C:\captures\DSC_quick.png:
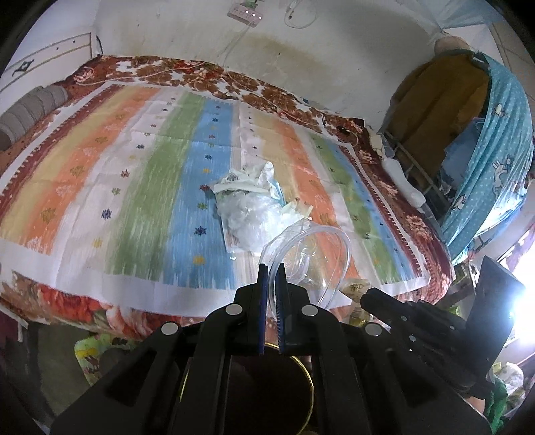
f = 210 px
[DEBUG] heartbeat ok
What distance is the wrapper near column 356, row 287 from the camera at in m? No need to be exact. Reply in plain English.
Maybe 0.20 meters.

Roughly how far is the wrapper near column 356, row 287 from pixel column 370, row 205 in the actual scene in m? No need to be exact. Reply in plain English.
That's roughly 0.63 meters.

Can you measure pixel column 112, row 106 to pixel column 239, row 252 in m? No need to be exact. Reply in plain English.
Best guess: 0.69 meters.

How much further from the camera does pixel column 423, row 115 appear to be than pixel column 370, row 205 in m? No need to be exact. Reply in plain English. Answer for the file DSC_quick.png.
Roughly 0.19 meters farther from the camera.

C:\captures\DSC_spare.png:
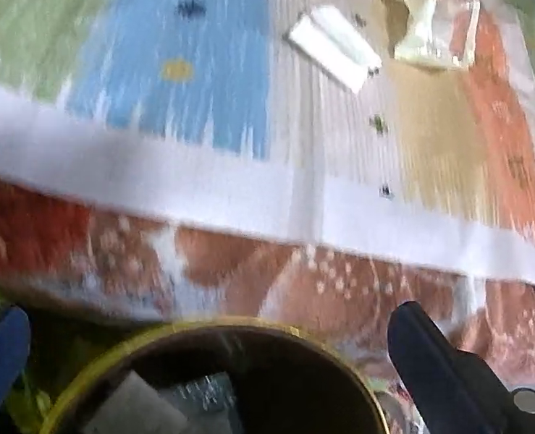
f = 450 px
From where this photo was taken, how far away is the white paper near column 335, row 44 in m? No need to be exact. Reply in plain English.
It's 0.31 meters away.

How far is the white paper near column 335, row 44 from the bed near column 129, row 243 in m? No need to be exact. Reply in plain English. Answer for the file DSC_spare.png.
Somewhere around 0.21 meters.

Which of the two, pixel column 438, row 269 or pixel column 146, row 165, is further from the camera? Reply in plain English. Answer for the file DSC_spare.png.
Probably pixel column 438, row 269.

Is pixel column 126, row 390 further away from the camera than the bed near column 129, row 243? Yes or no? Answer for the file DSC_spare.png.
Yes

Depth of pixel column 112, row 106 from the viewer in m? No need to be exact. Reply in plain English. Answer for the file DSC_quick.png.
Roughly 0.47 meters from the viewpoint.

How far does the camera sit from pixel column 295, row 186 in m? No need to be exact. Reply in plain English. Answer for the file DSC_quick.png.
Approximately 0.58 meters.

